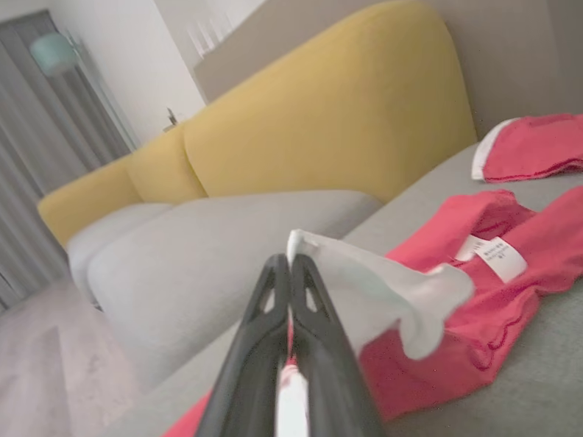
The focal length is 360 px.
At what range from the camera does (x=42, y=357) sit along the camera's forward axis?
1.601 meters

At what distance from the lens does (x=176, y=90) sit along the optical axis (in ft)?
6.731

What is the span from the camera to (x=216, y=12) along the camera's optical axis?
186.7 cm

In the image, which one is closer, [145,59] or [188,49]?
[188,49]

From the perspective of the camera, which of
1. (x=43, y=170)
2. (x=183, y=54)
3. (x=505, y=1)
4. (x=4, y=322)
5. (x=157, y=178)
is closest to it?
(x=505, y=1)

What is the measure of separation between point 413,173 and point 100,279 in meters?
0.935

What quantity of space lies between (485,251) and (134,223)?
64.45 inches

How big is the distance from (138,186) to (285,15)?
171.9 cm

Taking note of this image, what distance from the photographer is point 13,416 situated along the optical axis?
4.023 feet

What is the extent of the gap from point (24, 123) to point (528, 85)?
3533 millimetres

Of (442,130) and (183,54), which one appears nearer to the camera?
(442,130)

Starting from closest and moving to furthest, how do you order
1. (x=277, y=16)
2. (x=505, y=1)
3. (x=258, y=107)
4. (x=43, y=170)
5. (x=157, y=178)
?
(x=505, y=1)
(x=258, y=107)
(x=277, y=16)
(x=157, y=178)
(x=43, y=170)

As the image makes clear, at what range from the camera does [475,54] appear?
840 millimetres

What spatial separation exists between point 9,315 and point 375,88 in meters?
3.141

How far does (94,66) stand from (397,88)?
297.8cm

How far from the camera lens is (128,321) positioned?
681 millimetres

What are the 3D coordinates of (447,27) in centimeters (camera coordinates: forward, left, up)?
(82.0, -34.8, 42.7)

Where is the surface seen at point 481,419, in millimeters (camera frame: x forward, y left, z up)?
(198, -109, -116)

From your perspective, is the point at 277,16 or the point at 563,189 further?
the point at 277,16

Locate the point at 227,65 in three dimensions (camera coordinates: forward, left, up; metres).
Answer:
(1.596, 0.280, 0.665)

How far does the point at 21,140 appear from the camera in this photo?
9.711 ft

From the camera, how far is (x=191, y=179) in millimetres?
1712

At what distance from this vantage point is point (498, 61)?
2.658 feet
